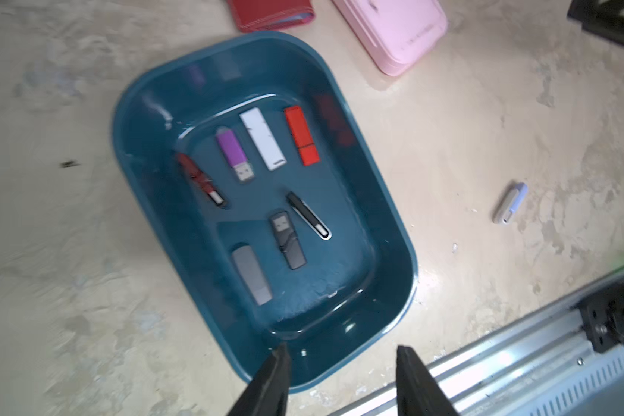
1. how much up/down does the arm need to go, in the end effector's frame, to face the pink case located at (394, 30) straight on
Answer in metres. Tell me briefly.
Moving 0.132m up aligns it.
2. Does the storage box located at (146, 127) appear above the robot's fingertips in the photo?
Yes.
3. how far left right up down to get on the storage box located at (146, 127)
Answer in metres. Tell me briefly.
Roughly 0.150m to the left and 0.060m up.
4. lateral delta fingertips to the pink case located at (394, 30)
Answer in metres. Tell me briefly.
Approximately 0.048m to the right.
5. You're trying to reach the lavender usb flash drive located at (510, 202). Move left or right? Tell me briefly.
Right!
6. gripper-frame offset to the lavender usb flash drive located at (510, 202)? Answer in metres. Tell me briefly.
You'd move 0.201m to the right, 0.035m down and 0.222m forward.
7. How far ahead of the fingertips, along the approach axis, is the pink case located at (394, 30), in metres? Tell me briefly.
Around 0.246m to go.
